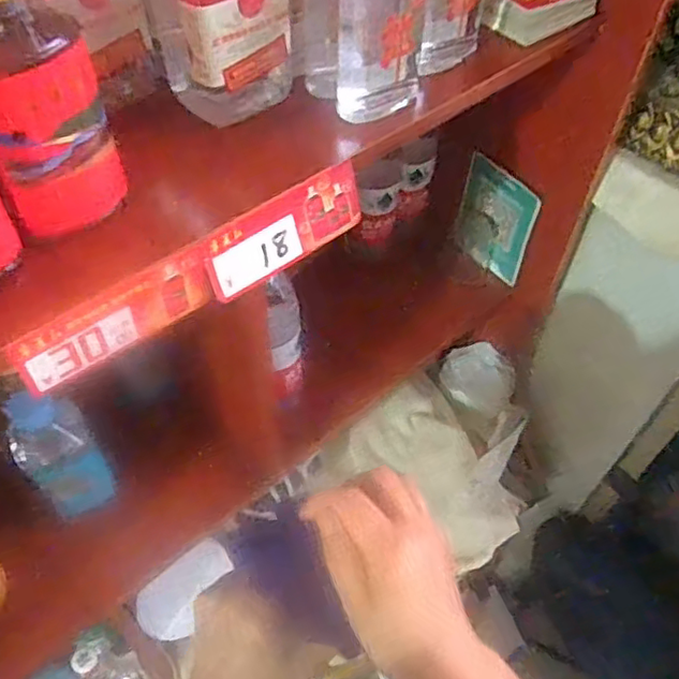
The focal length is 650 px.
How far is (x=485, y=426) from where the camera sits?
0.96 metres

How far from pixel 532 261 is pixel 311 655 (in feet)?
1.71

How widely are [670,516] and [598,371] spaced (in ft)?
1.62

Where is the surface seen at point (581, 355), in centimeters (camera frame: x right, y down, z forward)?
(33.8, 2.3, 89.6)

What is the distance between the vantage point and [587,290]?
0.81 metres

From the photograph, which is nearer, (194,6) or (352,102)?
(194,6)

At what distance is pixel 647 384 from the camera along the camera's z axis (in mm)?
834

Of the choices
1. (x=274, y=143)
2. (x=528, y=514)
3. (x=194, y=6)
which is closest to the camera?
(x=194, y=6)

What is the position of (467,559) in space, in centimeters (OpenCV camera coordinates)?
(17.3, 29.8, 86.6)

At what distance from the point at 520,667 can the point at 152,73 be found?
1.30 meters

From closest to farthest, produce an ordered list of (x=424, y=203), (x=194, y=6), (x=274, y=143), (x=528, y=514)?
(x=194, y=6)
(x=274, y=143)
(x=424, y=203)
(x=528, y=514)

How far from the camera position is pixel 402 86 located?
0.46 meters

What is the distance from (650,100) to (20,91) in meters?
0.57

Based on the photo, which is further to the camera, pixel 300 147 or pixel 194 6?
pixel 300 147

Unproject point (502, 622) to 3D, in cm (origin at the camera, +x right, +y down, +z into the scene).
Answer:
(33.8, 58.5, 131.7)

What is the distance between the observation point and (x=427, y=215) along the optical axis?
81.6cm

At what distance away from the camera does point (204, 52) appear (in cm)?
39.5

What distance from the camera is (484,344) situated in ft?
3.06

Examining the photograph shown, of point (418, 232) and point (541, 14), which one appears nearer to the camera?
point (541, 14)

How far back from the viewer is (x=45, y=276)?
0.39m

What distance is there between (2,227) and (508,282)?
2.001 ft

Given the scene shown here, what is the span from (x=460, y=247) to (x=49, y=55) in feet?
1.92

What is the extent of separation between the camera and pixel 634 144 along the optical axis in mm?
661
